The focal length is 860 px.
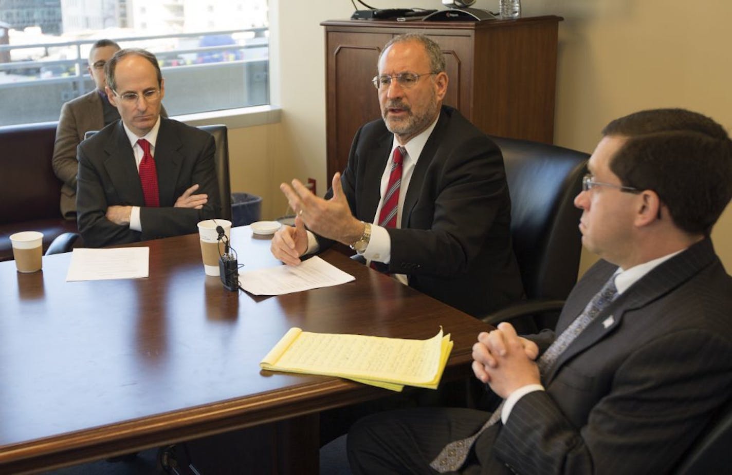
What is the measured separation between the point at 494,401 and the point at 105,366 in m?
0.94

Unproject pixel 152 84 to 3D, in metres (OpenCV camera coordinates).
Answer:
(-0.80, -0.57, 3.22)

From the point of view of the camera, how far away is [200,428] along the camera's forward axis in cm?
165

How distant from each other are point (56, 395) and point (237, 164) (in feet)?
12.9

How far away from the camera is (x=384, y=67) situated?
2.76 metres

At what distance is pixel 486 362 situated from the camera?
5.75ft

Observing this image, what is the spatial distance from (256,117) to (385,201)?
3.00m

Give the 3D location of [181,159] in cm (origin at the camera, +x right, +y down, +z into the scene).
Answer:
(-70, -30, 325)

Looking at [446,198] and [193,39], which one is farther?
[193,39]

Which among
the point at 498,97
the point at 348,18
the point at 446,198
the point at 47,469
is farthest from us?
the point at 348,18

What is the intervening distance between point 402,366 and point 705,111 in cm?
238

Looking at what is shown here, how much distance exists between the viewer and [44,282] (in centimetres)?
245

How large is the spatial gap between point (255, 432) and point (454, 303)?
761 mm

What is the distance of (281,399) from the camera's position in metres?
1.71

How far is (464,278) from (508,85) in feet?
5.34

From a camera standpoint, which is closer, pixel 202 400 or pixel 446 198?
pixel 202 400

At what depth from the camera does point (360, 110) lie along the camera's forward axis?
4.42 m

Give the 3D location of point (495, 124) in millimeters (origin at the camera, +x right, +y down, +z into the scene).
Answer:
(593, -521, 3953)

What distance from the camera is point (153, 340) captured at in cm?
200

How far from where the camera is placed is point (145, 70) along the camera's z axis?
3.20 m

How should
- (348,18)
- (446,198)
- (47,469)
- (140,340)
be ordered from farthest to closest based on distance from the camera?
(348,18)
(446,198)
(140,340)
(47,469)

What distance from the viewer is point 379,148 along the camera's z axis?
289 cm
